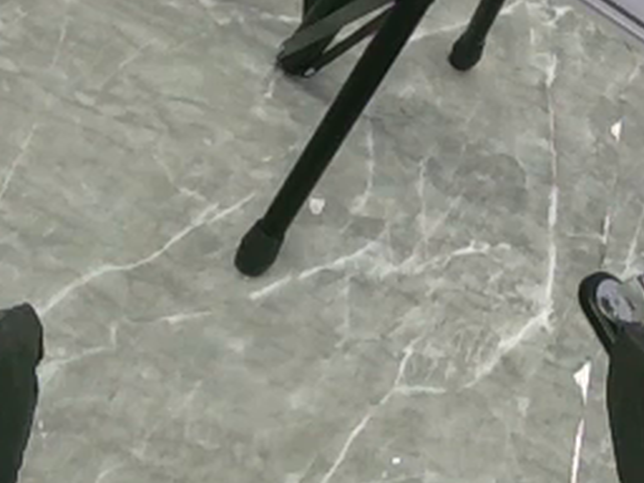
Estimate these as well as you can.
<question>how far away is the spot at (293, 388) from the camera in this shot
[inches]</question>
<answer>18.0 in.</answer>
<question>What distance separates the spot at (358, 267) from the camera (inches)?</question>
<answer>19.9 in.</answer>
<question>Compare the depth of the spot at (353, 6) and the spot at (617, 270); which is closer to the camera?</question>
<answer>The spot at (353, 6).</answer>
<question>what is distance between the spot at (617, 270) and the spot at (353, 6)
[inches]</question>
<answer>10.2 in.</answer>
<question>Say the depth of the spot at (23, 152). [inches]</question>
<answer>17.7 in.</answer>
